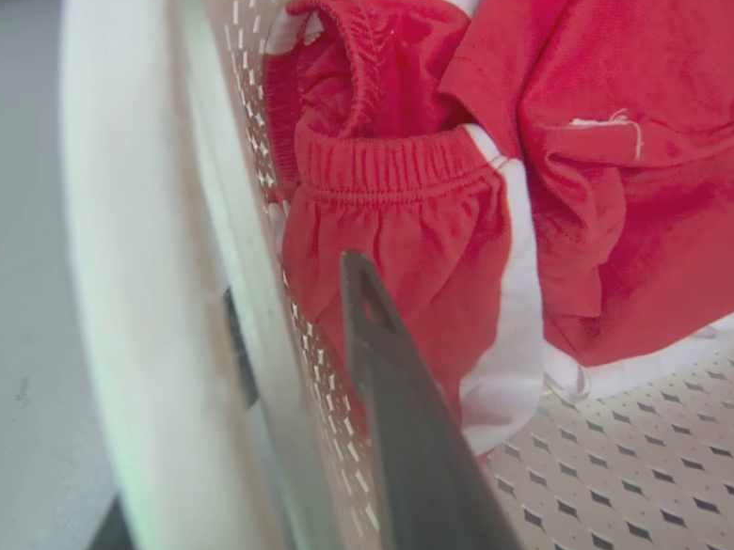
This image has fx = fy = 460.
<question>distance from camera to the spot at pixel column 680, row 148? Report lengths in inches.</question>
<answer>Approx. 8 in</answer>
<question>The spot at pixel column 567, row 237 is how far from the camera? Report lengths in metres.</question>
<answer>Approx. 0.20 m</answer>
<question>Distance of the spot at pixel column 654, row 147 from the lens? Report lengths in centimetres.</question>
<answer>Approx. 20 cm</answer>
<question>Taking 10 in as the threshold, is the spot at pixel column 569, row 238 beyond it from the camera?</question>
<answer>Nope</answer>
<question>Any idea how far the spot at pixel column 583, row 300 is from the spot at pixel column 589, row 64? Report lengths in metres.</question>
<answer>Approx. 0.10 m</answer>
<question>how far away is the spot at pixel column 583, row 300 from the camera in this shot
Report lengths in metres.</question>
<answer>Approx. 0.21 m</answer>
